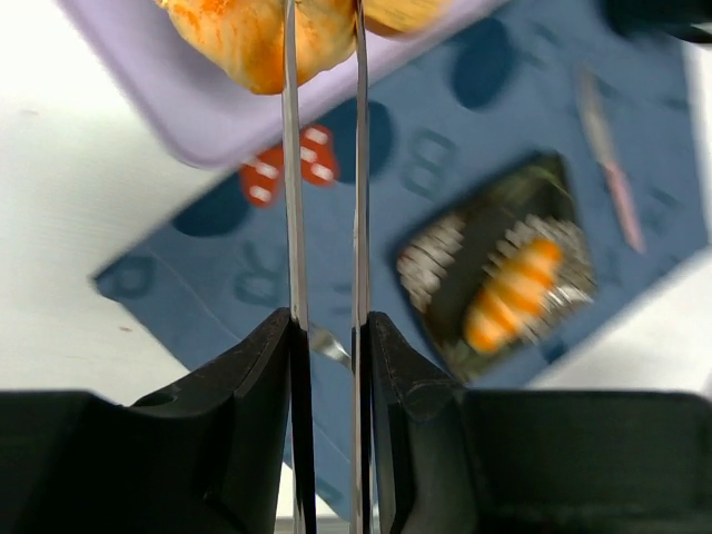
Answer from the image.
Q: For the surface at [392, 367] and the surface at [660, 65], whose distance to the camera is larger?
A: The surface at [660, 65], it's more distant.
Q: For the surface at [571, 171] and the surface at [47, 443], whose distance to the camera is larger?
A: The surface at [571, 171], it's more distant.
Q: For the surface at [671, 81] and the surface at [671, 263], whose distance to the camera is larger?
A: The surface at [671, 263], it's more distant.
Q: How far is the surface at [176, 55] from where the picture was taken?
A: 297 mm from the camera.
